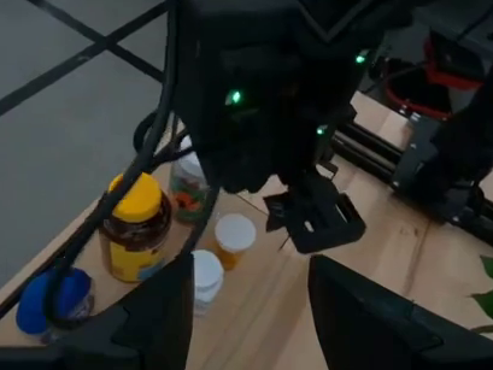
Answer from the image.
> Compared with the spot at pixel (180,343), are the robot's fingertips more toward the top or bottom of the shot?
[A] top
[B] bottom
[A] top
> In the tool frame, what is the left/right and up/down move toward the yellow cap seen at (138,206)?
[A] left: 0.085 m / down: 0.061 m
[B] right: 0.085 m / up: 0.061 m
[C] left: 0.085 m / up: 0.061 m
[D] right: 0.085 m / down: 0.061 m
[A] left: 0.085 m / down: 0.061 m
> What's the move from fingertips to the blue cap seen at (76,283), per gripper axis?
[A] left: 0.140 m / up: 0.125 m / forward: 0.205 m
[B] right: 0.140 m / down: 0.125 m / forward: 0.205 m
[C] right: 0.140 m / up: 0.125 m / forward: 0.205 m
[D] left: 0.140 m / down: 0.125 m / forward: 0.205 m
[D] left: 0.140 m / down: 0.125 m / forward: 0.205 m
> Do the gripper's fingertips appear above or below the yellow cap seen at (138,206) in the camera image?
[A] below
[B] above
[A] below
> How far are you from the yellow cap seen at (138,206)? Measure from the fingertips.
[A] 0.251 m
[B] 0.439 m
[A] 0.251 m
